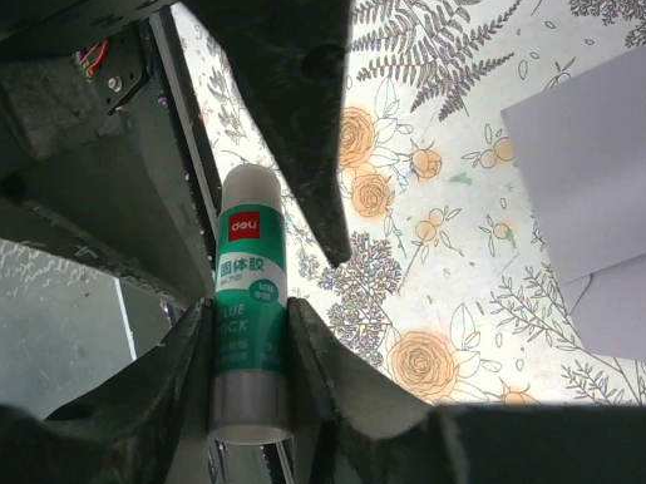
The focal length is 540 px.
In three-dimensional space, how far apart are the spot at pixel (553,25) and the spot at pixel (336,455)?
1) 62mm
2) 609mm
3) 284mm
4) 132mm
3) 284mm
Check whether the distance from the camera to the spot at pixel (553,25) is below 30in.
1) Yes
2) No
1) Yes
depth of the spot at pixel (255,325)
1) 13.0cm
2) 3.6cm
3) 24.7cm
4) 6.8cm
1) 13.0cm
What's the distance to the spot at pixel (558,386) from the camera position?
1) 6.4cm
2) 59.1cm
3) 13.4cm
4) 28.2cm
4) 28.2cm
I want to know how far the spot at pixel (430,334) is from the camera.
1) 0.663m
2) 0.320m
2) 0.320m
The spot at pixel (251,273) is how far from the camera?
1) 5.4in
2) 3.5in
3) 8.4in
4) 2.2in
1) 5.4in
